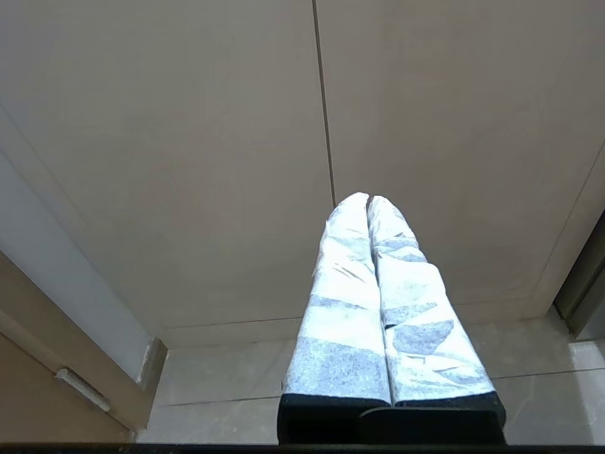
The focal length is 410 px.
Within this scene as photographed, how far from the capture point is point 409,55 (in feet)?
1.718

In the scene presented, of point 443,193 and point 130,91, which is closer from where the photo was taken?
point 130,91

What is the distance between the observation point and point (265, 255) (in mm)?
786

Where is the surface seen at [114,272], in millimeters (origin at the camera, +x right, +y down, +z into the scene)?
(-356, 87, 797)

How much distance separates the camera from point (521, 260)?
821mm

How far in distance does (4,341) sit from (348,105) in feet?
1.852

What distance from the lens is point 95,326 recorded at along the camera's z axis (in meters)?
0.750

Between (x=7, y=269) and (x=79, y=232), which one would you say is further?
(x=79, y=232)

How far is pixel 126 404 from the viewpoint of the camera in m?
0.815

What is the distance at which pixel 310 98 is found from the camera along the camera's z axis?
56.4 centimetres

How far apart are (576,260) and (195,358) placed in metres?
0.908

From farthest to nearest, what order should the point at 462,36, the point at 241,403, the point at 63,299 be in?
the point at 241,403 → the point at 63,299 → the point at 462,36

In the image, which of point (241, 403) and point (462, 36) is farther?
point (241, 403)

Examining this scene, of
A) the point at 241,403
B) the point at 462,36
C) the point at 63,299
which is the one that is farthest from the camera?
the point at 241,403

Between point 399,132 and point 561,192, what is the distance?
0.335 metres

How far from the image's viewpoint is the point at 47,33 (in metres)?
0.491

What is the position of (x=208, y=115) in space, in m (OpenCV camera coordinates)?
(-0.129, -0.154, 0.577)

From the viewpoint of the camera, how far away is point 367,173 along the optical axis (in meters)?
0.657

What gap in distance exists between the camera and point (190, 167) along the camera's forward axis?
2.092 ft

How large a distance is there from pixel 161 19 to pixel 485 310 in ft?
2.902

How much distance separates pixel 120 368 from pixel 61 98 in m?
0.512

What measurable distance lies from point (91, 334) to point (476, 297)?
0.793 meters

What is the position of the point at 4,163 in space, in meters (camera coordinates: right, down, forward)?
(-0.418, -0.089, 0.600)
